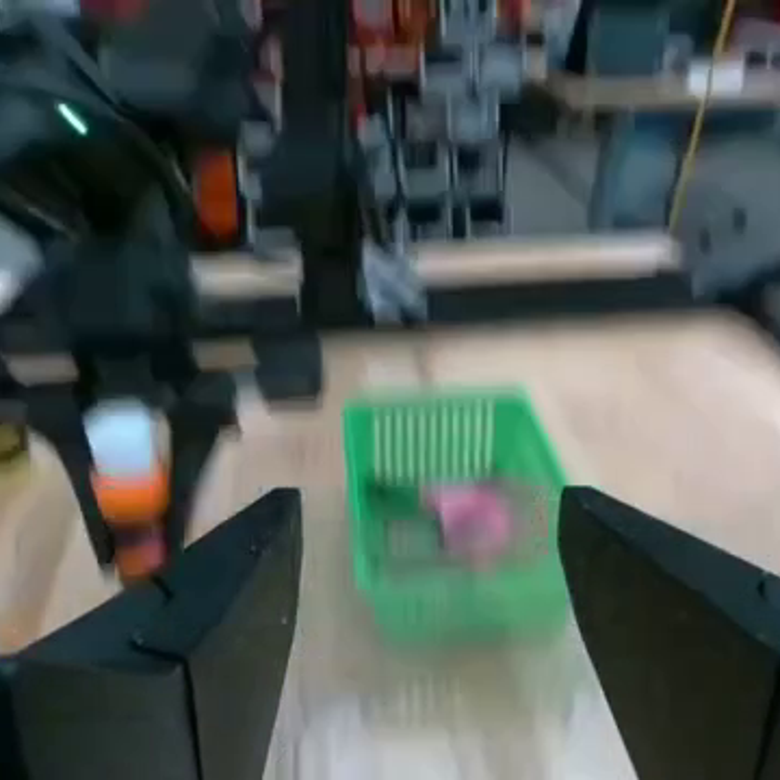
Cutting the print down the middle and keeping only the right piece, would you still have most of the white cap at pixel [120, 421]?
Answer:
No.
Splitting the image down the middle, would the right piece hold less or more of the white cap at pixel [120, 421] than the left piece?
Answer:
Less.
